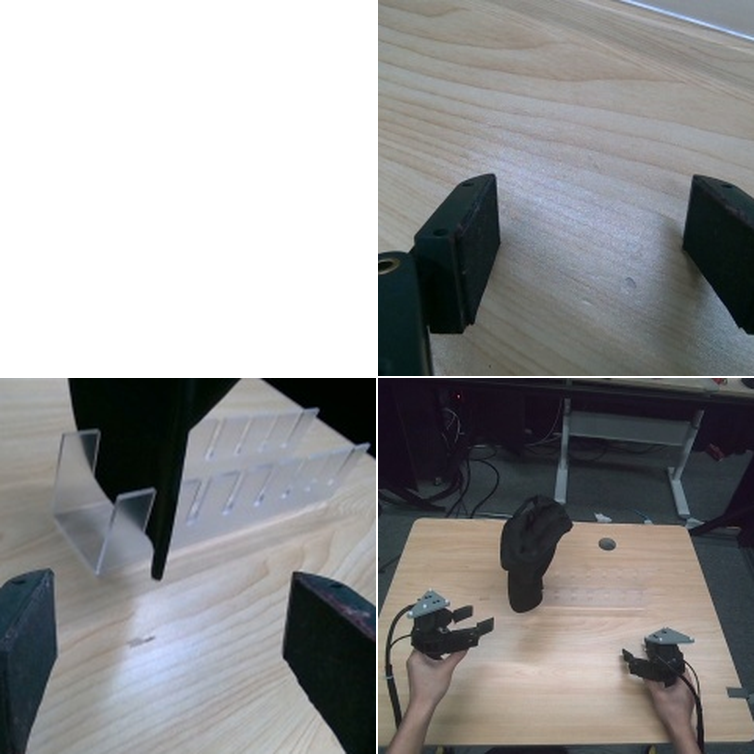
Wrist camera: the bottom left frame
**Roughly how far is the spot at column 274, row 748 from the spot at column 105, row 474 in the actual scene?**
20.2 cm

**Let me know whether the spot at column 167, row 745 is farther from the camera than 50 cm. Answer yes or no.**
No

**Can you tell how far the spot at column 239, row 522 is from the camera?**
36.1 cm

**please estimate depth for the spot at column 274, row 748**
23.8 cm

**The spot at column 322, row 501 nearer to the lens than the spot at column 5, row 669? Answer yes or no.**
No

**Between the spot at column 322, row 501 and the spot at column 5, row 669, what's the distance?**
43.7 cm

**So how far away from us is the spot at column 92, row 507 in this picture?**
32.0 cm

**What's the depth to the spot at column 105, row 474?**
28.9 cm

